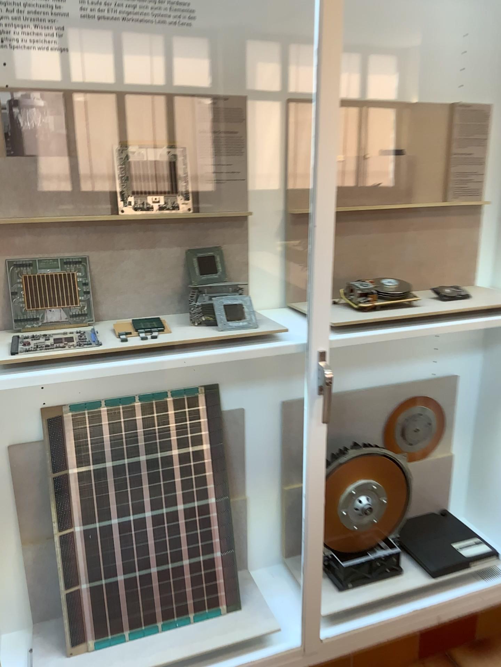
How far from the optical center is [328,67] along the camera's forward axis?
134 centimetres

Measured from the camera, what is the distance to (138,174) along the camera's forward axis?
1.42 metres

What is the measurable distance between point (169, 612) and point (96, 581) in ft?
0.81

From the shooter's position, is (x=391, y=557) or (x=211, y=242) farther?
(x=391, y=557)

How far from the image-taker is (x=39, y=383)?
1303 millimetres

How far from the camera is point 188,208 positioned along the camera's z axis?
4.72 ft

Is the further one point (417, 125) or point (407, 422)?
point (407, 422)

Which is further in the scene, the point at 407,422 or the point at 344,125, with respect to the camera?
the point at 407,422

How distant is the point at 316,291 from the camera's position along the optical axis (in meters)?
1.42

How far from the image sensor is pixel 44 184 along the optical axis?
1.42 metres

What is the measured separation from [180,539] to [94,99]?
50.3 inches

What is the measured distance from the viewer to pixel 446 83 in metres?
1.75

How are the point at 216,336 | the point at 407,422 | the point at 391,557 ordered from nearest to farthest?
1. the point at 216,336
2. the point at 391,557
3. the point at 407,422

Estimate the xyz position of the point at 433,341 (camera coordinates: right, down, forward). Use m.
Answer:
(0.66, 0.05, 2.01)

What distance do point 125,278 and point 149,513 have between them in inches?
27.9

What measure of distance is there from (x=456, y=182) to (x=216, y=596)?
5.04 feet

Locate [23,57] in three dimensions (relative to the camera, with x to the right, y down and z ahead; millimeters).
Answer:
(-551, -657, 1361)

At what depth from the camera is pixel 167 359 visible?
1.34 metres

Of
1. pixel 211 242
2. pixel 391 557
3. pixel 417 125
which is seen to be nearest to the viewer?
pixel 211 242

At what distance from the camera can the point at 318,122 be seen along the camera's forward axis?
4.25ft

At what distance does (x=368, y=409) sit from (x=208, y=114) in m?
1.12

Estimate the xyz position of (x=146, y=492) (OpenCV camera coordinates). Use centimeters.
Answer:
(-31, 50, 168)

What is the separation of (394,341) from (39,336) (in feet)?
3.90
